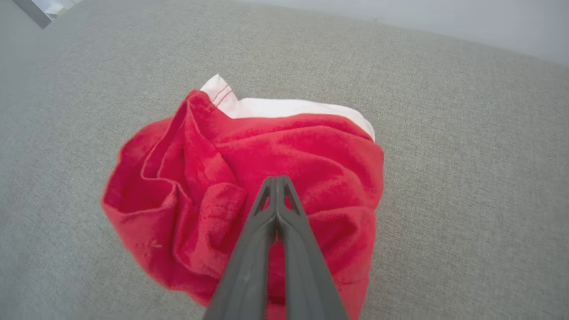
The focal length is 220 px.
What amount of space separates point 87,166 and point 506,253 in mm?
345

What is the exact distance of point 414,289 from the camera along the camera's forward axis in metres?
0.14

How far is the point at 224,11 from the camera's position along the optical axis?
0.28 m

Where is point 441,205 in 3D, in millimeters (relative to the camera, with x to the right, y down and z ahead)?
(113, 20, 156)

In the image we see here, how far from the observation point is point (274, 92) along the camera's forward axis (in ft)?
0.69

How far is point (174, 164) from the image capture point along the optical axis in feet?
0.48

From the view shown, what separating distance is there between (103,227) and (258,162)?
149mm

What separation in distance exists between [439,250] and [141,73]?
32.7cm

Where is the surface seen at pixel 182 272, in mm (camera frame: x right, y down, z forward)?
(-58, 53, 123)

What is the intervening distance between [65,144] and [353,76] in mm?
298

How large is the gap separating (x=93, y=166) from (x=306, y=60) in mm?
231

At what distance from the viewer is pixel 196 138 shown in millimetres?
145

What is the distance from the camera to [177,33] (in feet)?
0.88

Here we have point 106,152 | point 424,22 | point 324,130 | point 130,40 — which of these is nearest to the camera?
point 324,130

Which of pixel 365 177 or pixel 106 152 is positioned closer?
pixel 365 177

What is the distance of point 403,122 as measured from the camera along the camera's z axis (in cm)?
18.7

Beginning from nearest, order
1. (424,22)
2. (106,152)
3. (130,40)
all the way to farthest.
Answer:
1. (106,152)
2. (130,40)
3. (424,22)

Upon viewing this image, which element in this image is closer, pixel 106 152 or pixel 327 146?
pixel 327 146

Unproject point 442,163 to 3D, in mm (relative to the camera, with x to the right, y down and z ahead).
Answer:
(124, -11, 169)

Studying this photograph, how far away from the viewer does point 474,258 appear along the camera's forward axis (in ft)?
0.46

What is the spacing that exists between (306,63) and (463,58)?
162 millimetres

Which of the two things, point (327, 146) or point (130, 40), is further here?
point (130, 40)

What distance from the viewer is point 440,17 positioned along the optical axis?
1.174 ft
